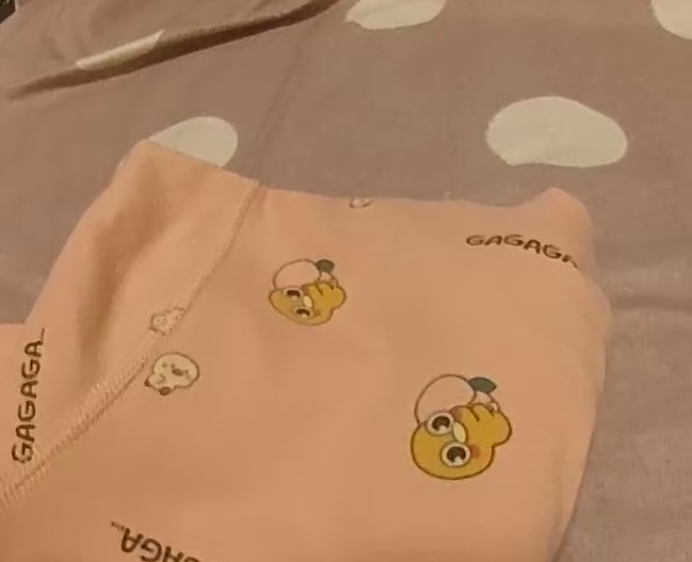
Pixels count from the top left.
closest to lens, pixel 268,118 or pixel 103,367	Pixel 103,367.
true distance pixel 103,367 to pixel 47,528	4 cm.
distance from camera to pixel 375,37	39 cm.
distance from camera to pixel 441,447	14 cm.
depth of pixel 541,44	36 cm.
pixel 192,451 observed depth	16 cm.
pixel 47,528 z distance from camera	14 cm.
